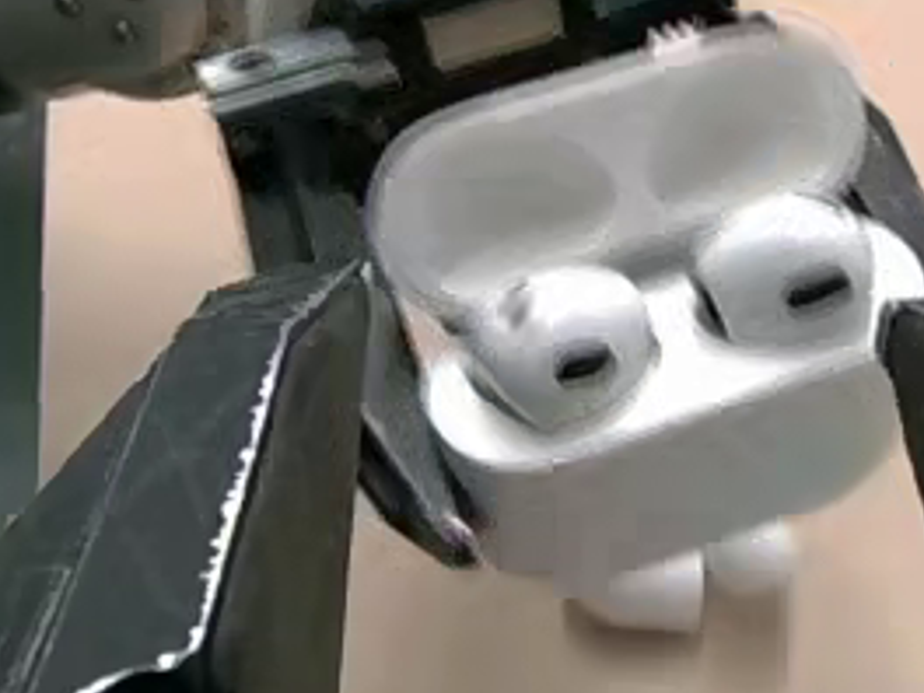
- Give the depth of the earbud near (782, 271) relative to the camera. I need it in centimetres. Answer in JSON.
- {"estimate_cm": 13.4}
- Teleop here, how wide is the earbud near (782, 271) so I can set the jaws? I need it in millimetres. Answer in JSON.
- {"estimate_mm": 18}
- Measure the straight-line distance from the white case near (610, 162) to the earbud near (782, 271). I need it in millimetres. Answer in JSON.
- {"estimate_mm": 20}
